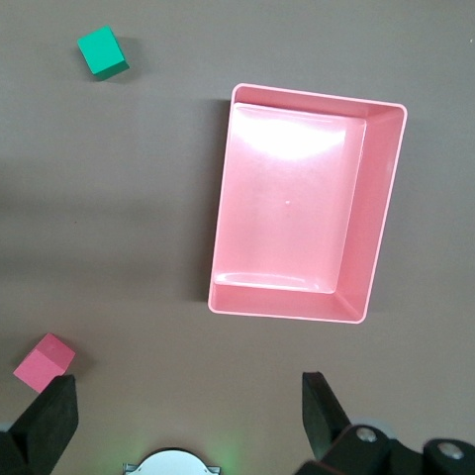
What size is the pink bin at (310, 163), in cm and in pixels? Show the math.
Real span: about 32.6 cm
Edges: (291, 317), (320, 94)
Span in pixels = sqrt((320 - 291)^2 + (317 - 94)^2) = 225 px
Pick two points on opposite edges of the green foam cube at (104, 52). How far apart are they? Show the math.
Real span: about 5.0 cm
Edges: (86, 62), (119, 45)
Span in pixels = sqrt((119 - 86)^2 + (62 - 45)^2) = 37 px
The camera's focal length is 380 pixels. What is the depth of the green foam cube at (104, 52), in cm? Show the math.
Distance from the camera = focal length * real span / span in pixels = 380 * 5.0 / 37 = 51.4 cm
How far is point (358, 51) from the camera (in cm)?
58.7
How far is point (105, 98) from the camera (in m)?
0.582
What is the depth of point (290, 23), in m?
0.572
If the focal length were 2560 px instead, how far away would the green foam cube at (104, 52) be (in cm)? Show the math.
Distance from the camera = focal length * real span / span in pixels = 2560 * 5.0 / 37 = 345.9 cm
